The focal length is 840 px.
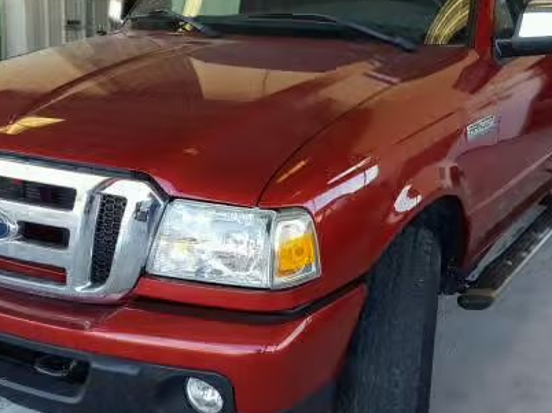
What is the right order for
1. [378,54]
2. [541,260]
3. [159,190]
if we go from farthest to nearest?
[541,260]
[378,54]
[159,190]

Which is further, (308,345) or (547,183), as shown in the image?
(547,183)

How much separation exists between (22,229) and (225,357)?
22.0 inches

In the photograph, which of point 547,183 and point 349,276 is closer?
point 349,276

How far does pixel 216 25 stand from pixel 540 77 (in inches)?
44.4

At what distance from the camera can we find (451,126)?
223 centimetres

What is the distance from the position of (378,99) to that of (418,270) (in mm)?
446

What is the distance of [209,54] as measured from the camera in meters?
2.55

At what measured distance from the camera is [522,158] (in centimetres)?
282

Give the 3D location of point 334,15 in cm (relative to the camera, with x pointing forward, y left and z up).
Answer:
(277, -19, 64)

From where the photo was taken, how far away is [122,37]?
9.54ft

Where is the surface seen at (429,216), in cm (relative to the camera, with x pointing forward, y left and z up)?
(226, -41, -3)

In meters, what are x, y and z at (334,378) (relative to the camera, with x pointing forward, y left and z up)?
(1.91, -0.13, -0.39)

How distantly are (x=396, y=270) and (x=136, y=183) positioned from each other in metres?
0.72

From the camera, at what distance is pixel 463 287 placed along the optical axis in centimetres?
292

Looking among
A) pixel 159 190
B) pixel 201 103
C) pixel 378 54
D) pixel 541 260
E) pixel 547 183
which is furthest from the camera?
pixel 541 260

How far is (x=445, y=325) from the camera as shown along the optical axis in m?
3.35

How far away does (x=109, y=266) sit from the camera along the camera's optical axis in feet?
5.85

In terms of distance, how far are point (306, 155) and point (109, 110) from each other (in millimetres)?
536

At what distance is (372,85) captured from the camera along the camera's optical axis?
2.20 m

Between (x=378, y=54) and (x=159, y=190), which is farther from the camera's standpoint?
(x=378, y=54)

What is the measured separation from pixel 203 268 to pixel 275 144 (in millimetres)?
314

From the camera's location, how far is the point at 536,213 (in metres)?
4.58
